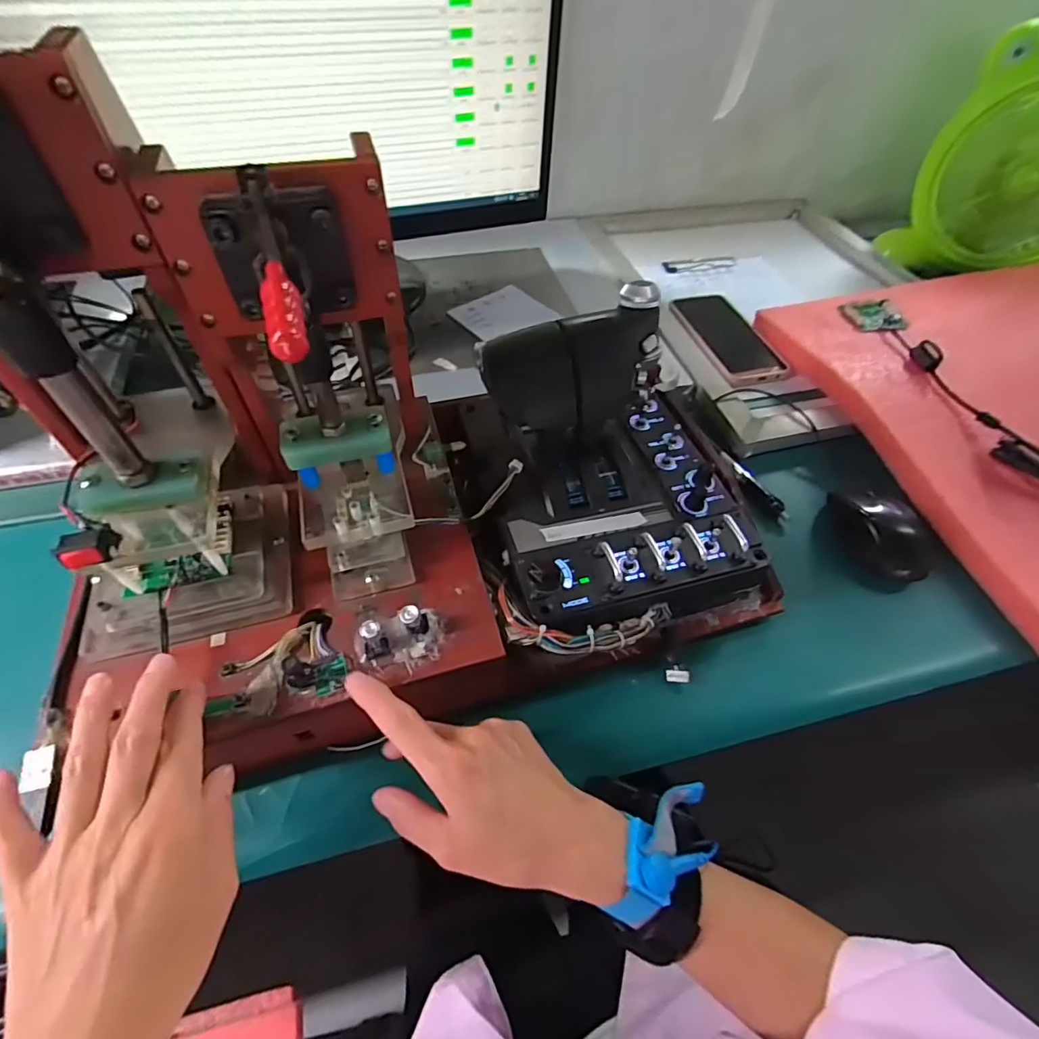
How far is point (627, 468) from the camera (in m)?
0.32
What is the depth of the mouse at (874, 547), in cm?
45.0
